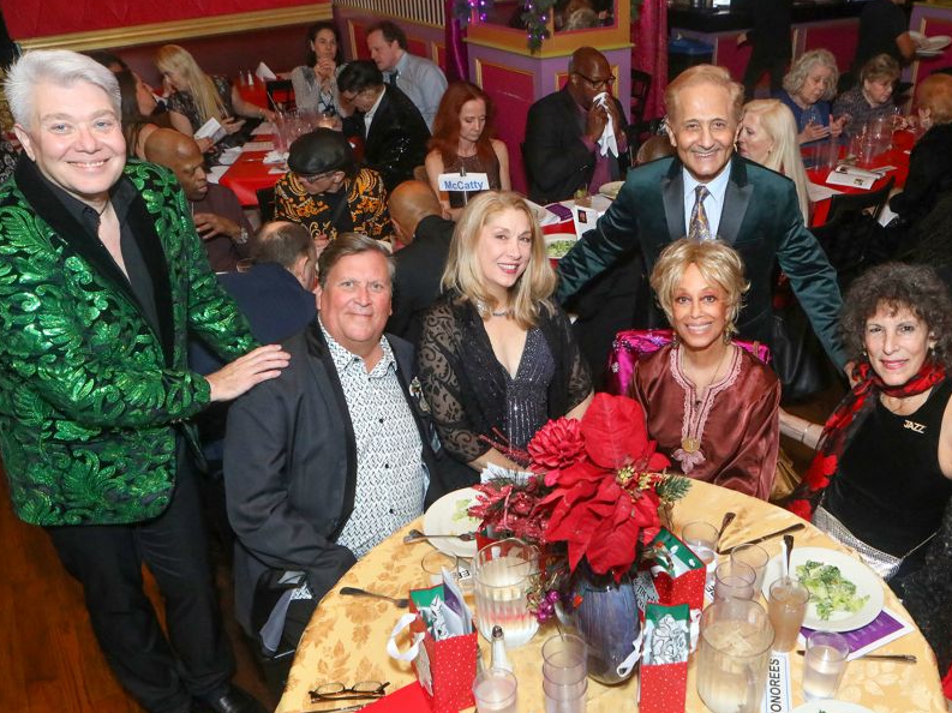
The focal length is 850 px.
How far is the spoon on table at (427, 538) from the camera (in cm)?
208.2
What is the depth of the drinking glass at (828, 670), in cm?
160.4
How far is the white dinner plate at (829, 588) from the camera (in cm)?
186.4
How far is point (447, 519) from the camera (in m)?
2.098
